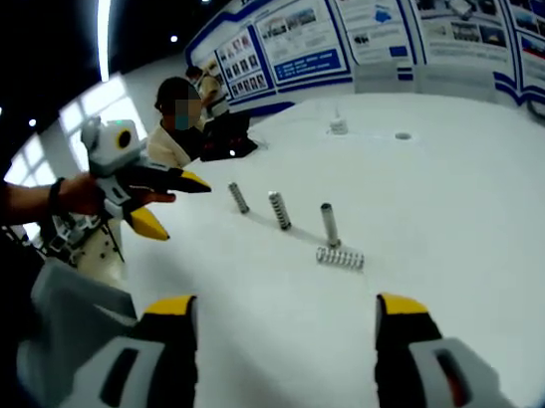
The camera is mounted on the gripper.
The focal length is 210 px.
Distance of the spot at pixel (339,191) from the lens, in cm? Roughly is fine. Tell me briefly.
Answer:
The range from the camera to the spot at pixel (339,191) is 31 centimeters.
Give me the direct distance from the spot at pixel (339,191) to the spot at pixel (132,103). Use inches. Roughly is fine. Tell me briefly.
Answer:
The distance from the spot at pixel (339,191) to the spot at pixel (132,103) is 182 inches.
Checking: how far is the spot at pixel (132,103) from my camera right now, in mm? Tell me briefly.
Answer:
The camera sees the spot at pixel (132,103) at a depth of 3201 millimeters.
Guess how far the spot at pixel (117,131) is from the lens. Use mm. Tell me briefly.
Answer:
From the lens, the spot at pixel (117,131) is about 194 millimeters away.
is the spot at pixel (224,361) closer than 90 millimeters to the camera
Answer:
No.
